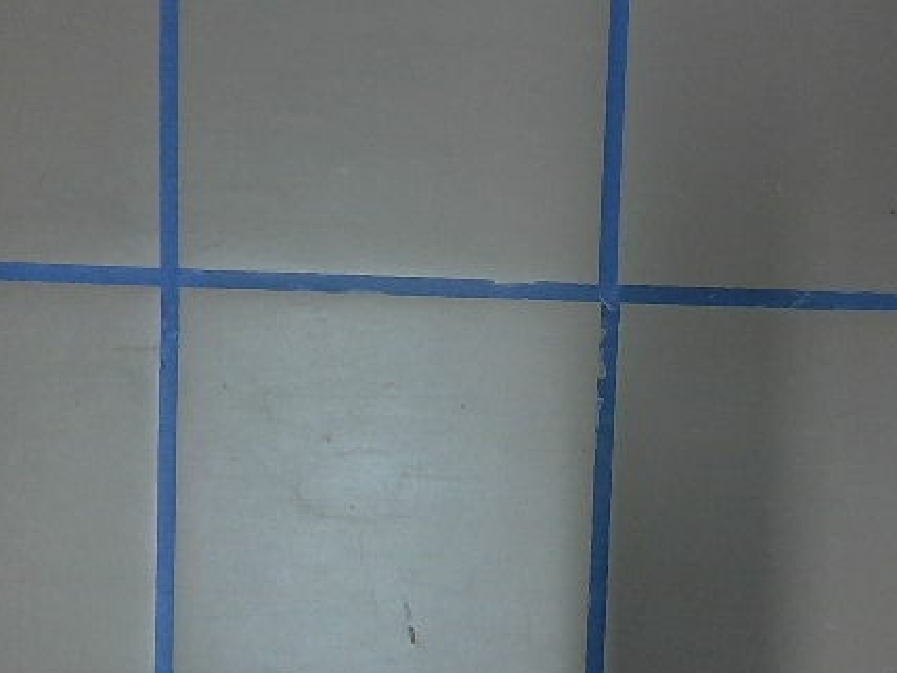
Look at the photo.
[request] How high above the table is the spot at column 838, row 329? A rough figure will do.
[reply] 0.00 m
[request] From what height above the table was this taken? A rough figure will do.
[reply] 0.53 m
